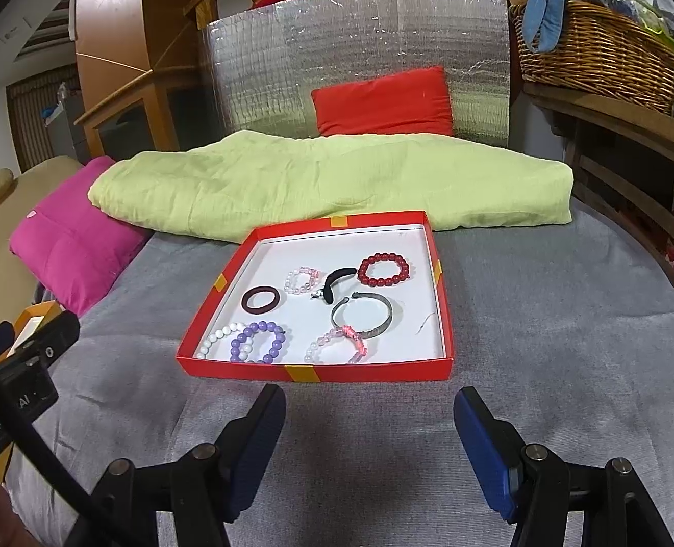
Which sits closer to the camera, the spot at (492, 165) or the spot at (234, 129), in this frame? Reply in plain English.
It looks like the spot at (492, 165) is nearer.
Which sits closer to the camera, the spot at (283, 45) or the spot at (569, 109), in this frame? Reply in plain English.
It looks like the spot at (569, 109) is nearer.
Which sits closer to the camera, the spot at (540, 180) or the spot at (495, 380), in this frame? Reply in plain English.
It looks like the spot at (495, 380) is nearer.
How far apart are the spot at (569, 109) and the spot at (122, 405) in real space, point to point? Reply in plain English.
Close to 1.020m.
